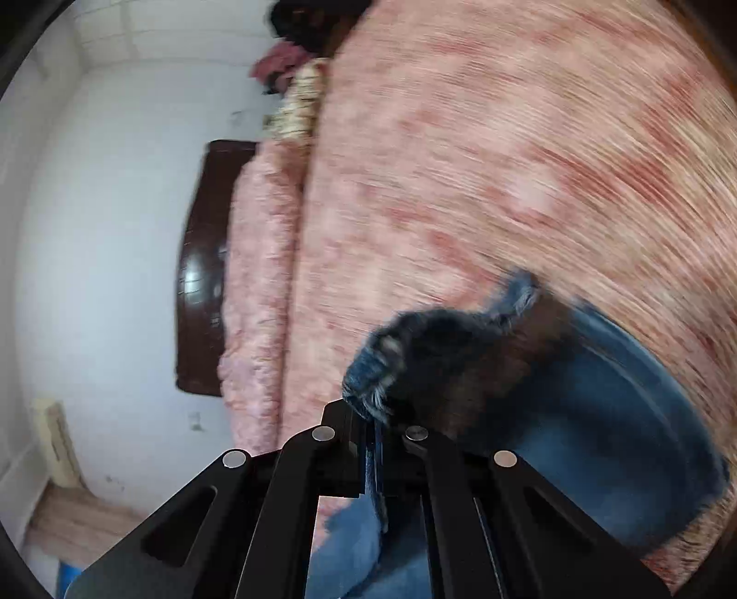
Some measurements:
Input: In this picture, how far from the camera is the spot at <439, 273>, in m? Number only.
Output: 0.249
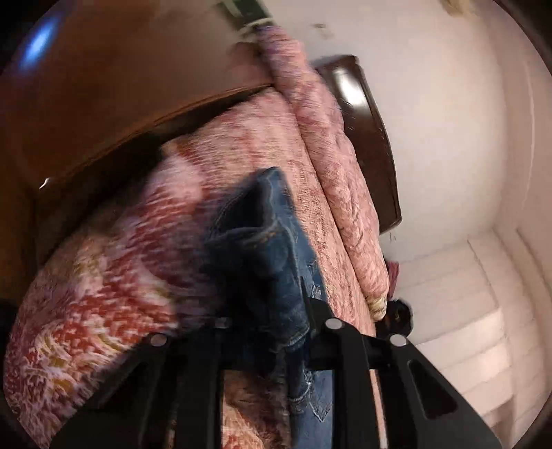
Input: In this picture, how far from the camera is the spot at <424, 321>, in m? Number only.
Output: 1.950
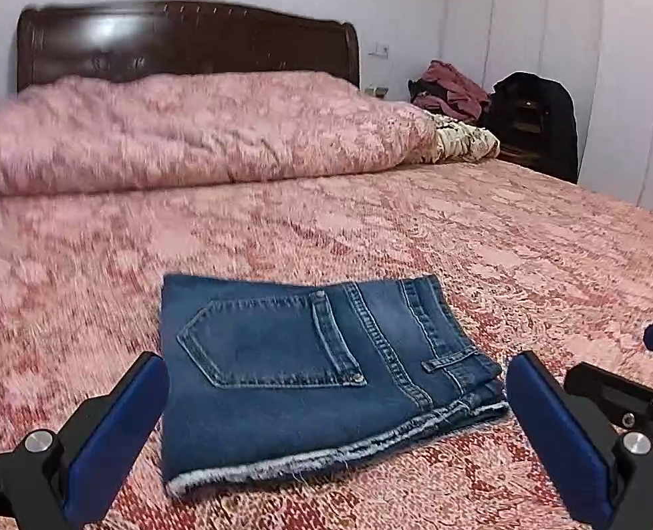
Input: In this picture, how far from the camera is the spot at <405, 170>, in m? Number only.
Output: 1.182
